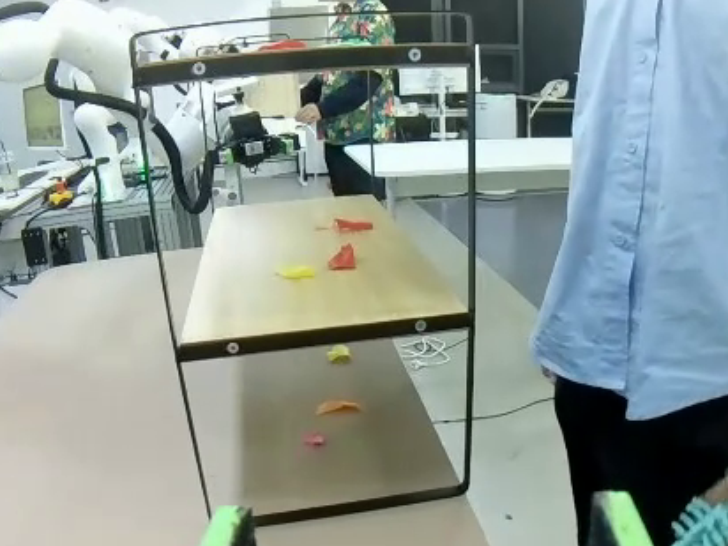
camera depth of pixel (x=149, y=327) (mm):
890
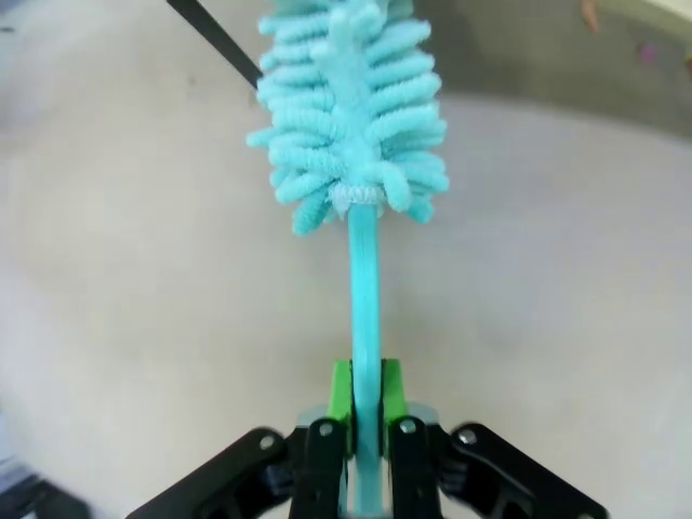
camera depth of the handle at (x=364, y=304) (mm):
119
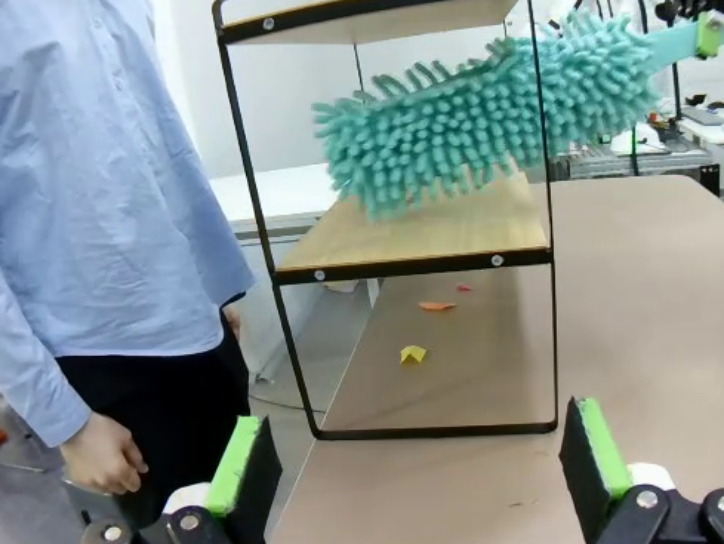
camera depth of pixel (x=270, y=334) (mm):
2185
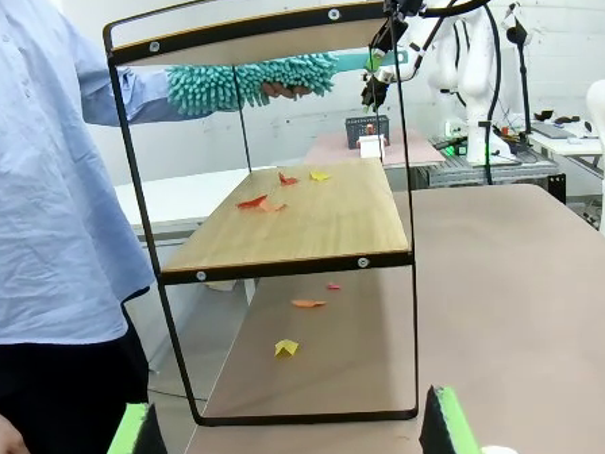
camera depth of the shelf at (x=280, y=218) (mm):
471
